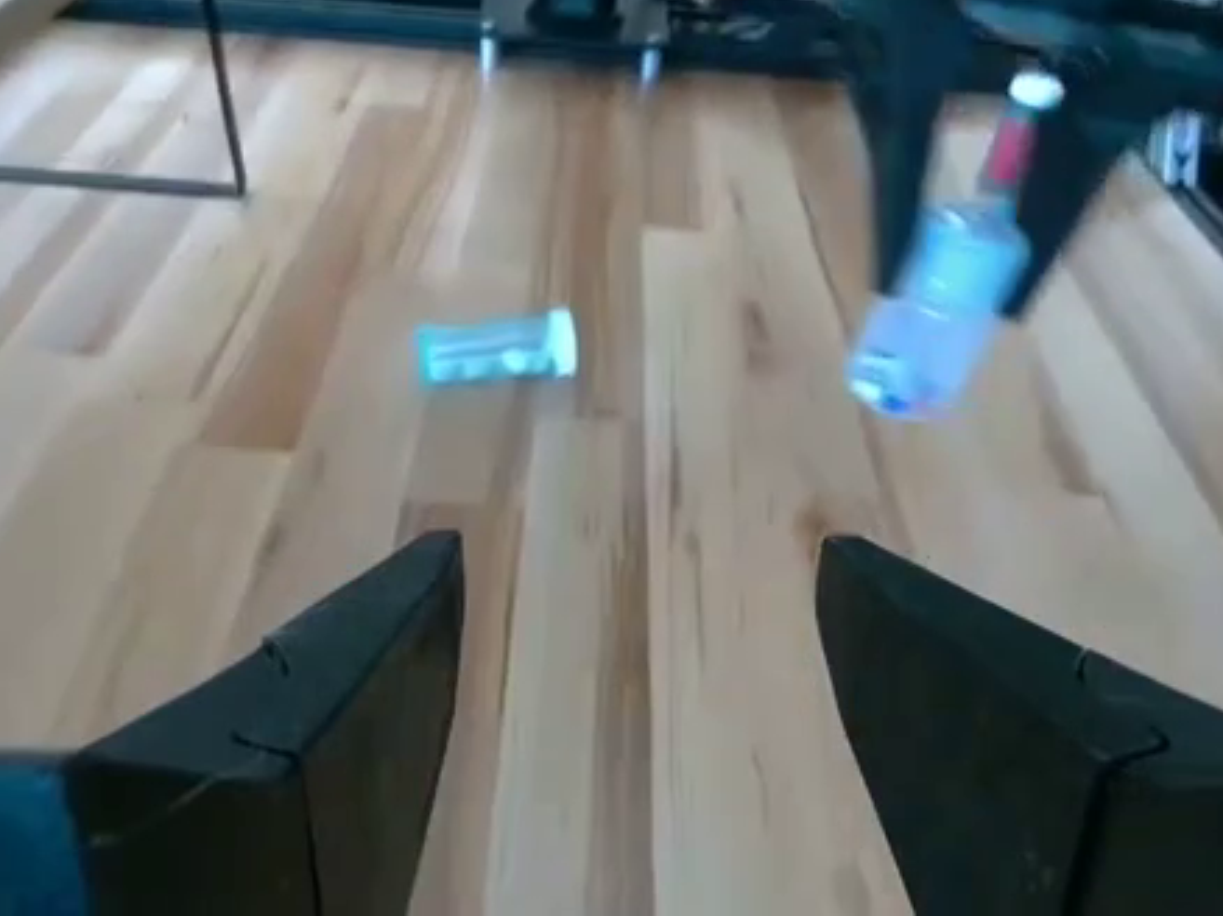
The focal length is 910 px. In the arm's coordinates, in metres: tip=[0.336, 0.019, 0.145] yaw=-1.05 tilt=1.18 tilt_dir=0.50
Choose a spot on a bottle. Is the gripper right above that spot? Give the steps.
Bottle: pixel (925, 333)
Where the gripper would land: below the image
Offset right in the image ≈ 0.100 m
Offset up in the image ≈ 0.157 m
Image right, in the arm's axes = (cos(yaw), sin(yaw)) = (cos(-1.05), sin(-1.05)) = (0.498, -0.867)
Image up, in the arm's axes = (-sin(yaw), cos(yaw)) = (0.867, 0.498)
Move = offset right × image right + offset up × image up = 0.100 × (0.498, -0.867) + 0.157 × (0.867, 0.498) = (0.186, -0.009) m
New position = tip + move = (0.336, 0.019) + (0.186, -0.009) = (0.522, 0.010) m
Length of the move = √(0.186² + (-0.009)²) = 0.186 m
Lined up (within 0.02 m)? 0.186 ≥ 0.02, so no
